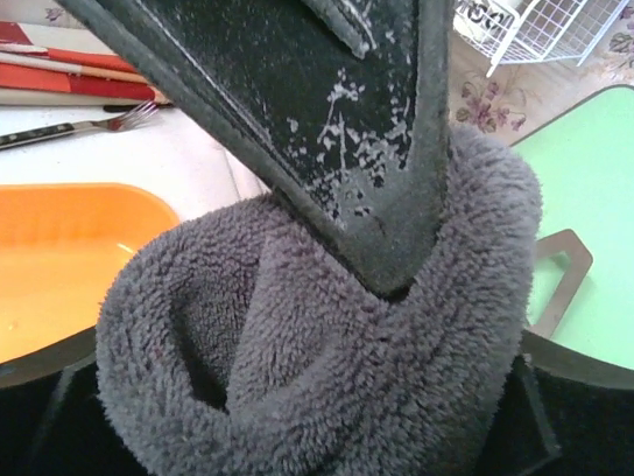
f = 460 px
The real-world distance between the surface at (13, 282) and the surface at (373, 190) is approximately 15 inches.
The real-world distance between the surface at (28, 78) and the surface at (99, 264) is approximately 10 inches.
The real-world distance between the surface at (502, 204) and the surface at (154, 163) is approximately 19 inches.
